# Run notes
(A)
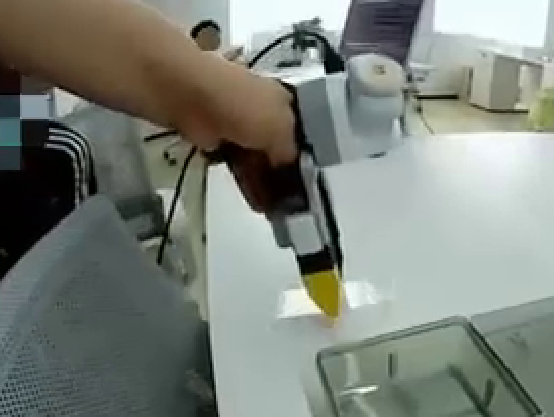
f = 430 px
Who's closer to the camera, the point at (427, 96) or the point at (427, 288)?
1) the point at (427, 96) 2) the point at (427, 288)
2

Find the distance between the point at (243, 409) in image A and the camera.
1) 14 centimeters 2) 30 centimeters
2

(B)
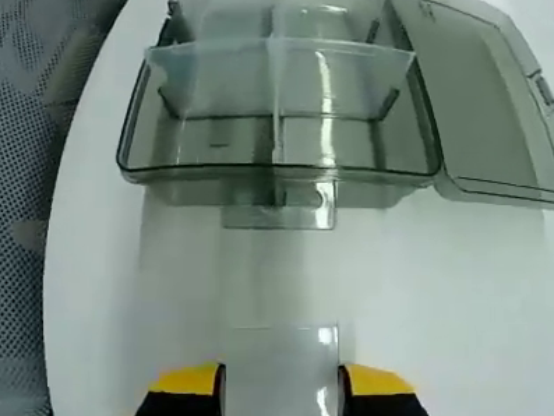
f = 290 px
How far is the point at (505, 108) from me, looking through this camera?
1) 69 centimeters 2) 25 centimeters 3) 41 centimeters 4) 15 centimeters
4

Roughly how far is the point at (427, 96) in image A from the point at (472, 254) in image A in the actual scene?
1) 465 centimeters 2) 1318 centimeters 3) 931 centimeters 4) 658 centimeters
1

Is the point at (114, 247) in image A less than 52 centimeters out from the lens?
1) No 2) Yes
2

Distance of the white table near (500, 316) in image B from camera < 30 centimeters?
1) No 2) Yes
2

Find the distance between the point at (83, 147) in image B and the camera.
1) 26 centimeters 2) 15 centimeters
2

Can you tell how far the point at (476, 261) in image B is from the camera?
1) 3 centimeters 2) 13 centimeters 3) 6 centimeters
2

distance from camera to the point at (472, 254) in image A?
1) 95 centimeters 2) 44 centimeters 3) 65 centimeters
2

